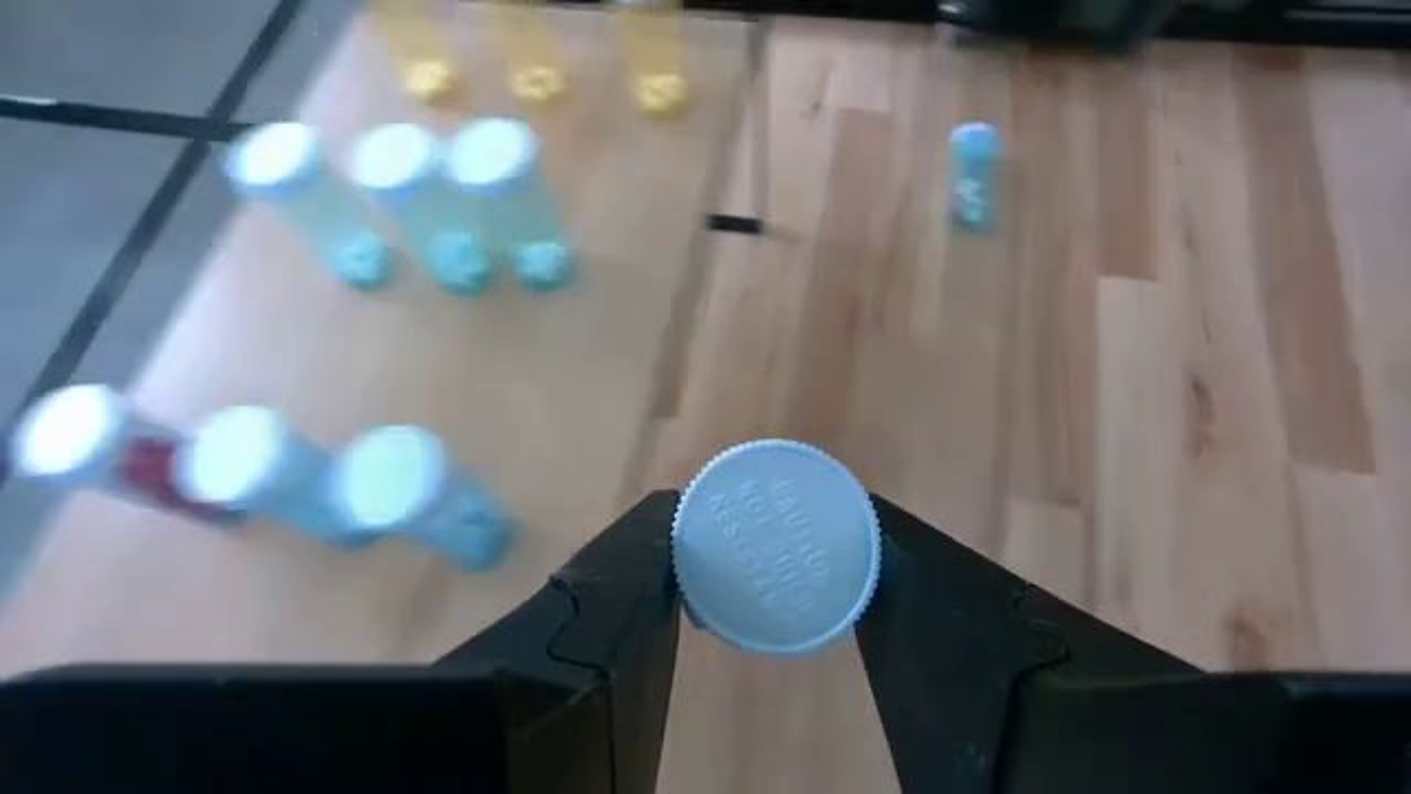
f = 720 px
Question: Please work out how wide the cap @ (777,537) is.
[A] 1.4 centimeters [B] 2.5 centimeters
Answer: B

